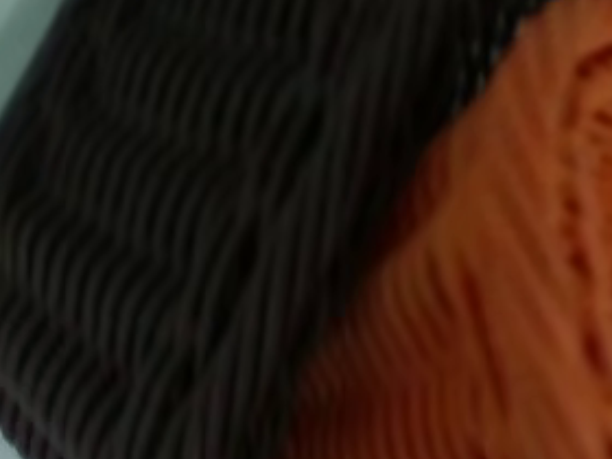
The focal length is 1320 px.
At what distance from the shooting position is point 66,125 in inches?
10.31

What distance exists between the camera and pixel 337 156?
0.699ft

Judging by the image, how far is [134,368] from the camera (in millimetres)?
228

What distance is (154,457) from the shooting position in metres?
0.218

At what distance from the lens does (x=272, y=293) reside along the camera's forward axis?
0.212m

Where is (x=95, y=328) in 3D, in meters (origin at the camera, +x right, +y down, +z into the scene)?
(-0.038, 0.018, 0.237)

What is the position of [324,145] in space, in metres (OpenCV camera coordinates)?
(0.003, -0.014, 0.214)

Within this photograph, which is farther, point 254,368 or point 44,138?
point 44,138

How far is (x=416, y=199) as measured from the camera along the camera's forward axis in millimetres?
212

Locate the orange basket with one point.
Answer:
[599,339]

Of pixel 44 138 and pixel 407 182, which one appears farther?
pixel 44 138

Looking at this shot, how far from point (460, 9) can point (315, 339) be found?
5.8 cm

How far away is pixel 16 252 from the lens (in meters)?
0.258

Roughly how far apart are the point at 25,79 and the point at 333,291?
3.66 inches

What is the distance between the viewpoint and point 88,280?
24.3cm

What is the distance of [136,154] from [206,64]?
0.022 m

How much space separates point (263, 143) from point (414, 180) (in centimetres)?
2.7
